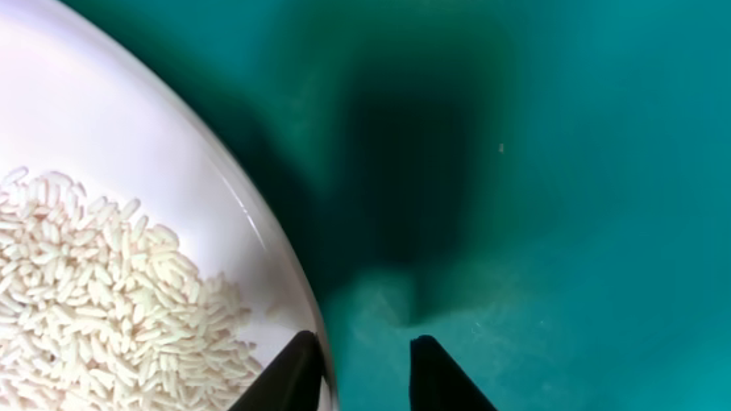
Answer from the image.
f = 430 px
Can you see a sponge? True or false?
False.
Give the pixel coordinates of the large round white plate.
(102,121)
